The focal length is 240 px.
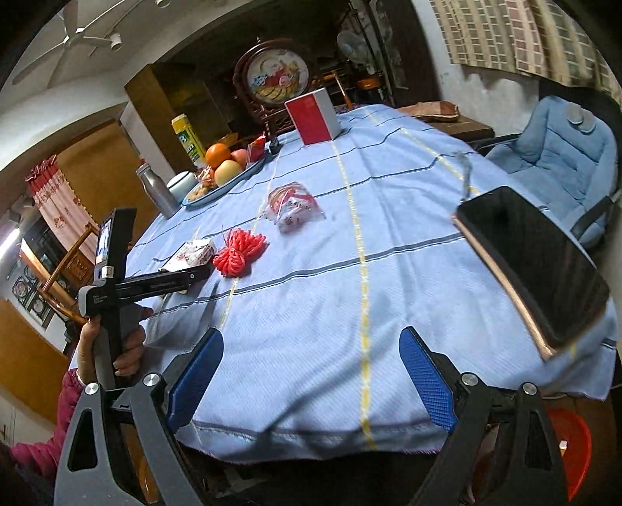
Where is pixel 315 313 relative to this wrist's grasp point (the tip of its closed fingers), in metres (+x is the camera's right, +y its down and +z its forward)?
(0.001, 0.006, 0.079)

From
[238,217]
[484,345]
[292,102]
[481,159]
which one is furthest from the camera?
[292,102]

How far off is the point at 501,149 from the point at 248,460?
1.109 metres

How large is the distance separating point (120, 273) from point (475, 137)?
4.842 feet

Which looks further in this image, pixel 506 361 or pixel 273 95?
pixel 273 95

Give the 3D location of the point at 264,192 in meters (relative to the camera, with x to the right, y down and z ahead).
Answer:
(-0.099, -0.150, 0.468)

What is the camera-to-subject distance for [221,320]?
24.6 centimetres

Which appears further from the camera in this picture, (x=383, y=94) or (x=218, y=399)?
(x=383, y=94)

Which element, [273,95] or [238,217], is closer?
[238,217]

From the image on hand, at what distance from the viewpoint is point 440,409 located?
2.60 inches

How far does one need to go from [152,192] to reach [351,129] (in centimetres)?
64.5

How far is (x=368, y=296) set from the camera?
0.198 metres

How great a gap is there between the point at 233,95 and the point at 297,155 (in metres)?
4.807

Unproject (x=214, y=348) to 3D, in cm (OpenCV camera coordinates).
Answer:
(-4.7, 4.0, 10.3)

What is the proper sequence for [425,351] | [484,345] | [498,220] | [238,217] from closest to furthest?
1. [425,351]
2. [484,345]
3. [498,220]
4. [238,217]

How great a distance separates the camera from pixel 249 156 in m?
0.588

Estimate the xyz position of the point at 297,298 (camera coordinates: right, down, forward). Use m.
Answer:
(-0.014, 0.032, 0.229)

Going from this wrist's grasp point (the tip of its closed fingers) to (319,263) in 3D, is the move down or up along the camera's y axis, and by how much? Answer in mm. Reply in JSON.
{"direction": "up", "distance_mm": 38}

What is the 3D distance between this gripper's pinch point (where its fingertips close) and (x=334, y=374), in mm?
44

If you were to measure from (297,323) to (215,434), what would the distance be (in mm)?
125

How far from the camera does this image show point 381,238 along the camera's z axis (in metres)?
0.243

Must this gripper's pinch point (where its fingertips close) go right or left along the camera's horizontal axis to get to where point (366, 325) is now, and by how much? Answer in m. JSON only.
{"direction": "right", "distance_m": 0.040}

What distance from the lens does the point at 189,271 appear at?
25.0cm

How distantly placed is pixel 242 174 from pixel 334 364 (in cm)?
55.2

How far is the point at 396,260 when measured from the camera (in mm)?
214

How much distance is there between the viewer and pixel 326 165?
447 millimetres

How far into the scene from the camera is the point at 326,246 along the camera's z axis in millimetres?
266
